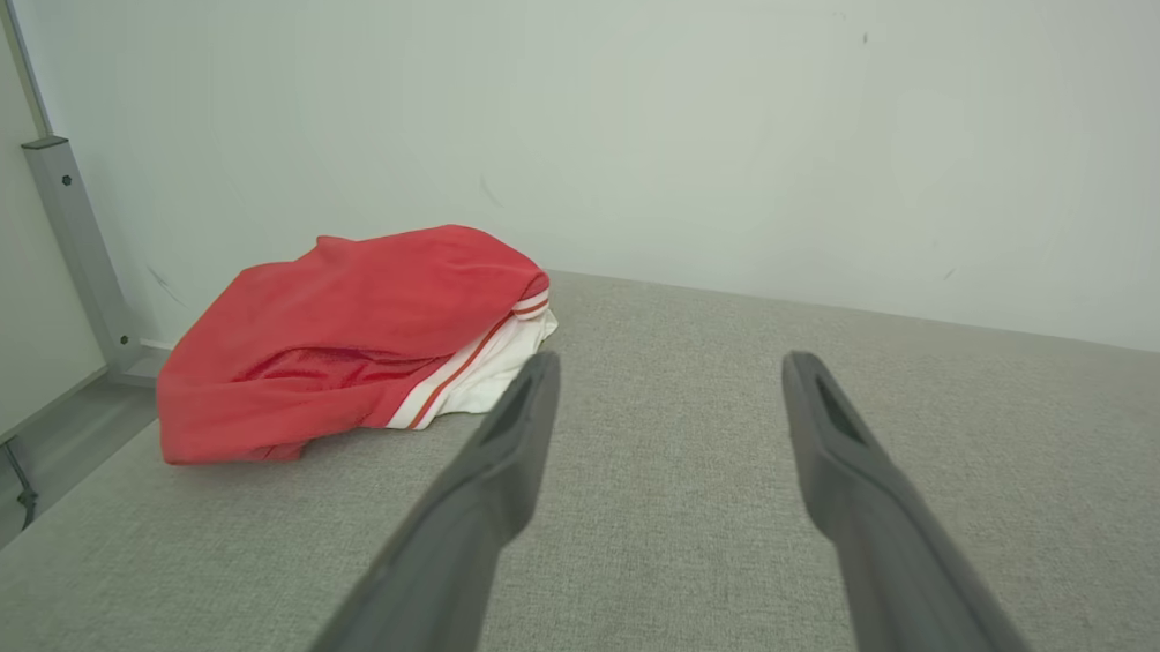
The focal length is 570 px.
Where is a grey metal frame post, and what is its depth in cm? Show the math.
Pixel: (76, 246)
Edges: (48, 136), (146, 384)
Apparent span = sqrt((146 - 48)**2 + (384 - 136)**2) = 267 px
Real span ~ 32.3 cm
Depth = focal length * real span / apparent span = 570 * 32.3 / 267 = 69.0 cm
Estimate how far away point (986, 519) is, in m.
0.29
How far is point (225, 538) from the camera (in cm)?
23.9
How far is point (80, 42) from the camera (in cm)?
57.9
